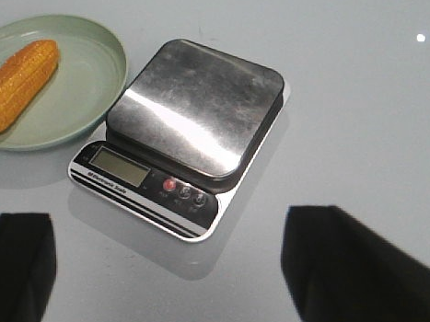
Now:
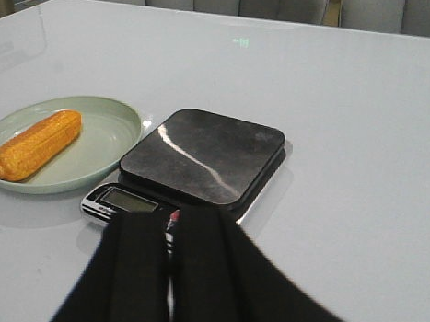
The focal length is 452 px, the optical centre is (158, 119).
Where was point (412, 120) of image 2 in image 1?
[419, 41]
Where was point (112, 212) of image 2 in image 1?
[103, 179]
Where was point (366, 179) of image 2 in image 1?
[364, 124]
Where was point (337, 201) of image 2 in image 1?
[333, 152]
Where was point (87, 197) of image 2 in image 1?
[75, 159]
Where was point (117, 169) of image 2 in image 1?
[103, 123]
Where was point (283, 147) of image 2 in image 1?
[281, 94]
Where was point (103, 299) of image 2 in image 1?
on the gripper
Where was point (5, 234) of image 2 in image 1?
out of view
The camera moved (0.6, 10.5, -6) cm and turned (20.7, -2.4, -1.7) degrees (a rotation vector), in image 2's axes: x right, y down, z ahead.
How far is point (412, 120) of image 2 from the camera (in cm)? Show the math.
In image 1: (419, 41)
Lens distortion: small
Corrected for the turn = (419, 41) rotated by (-20.7, 2.4, 1.7) degrees = (447, 215)
Disparity in y = 215 − 120 = 95 px
Pixels from centre = 215 − 119 = 96 px
Depth = (focal length × move down − pixels from centre × move ahead) / disparity = (452 × 10.5 − 96 × (-6)) / 95 = (4746 − (-576)) / 95 = 5322 / 95 = 56.0 cm
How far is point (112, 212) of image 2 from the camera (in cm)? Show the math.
In image 1: (103, 179)
Lens distortion: small
Corrected for the turn = (103, 179) rotated by (-20.7, 2.4, 1.7) degrees = (112, 360)
Disparity in y = 360 − 212 = 148 px
Pixels from centre = 360 − 119 = 241 px
Depth = (focal length × move down − pixels from centre × move ahead) / disparity = (452 × 10.5 − 241 × (-6)) / 148 = (4746 − (-1446)) / 148 = 6192 / 148 = 41.8 cm
